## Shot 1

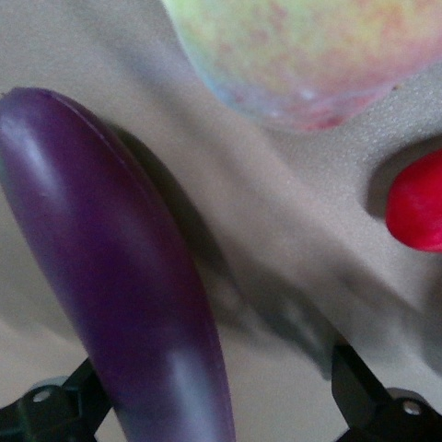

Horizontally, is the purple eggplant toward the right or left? left
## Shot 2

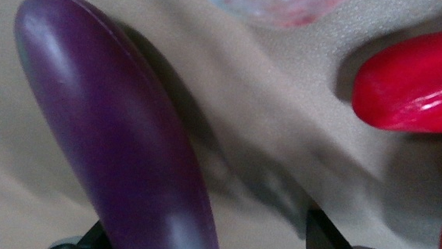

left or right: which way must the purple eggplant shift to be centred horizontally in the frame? right
